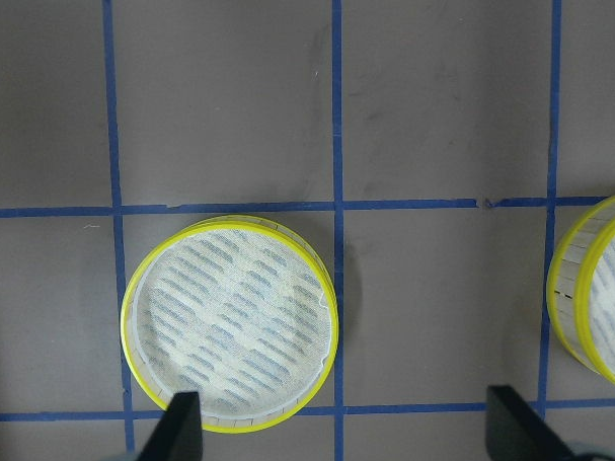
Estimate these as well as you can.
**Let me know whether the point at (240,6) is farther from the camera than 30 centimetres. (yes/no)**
Yes

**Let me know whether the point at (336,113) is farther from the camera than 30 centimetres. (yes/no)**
Yes

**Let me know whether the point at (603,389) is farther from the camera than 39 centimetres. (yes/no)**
Yes

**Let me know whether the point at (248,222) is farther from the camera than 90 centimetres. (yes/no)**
No

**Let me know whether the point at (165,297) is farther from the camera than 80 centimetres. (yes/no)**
No

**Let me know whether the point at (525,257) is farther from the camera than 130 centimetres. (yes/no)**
No

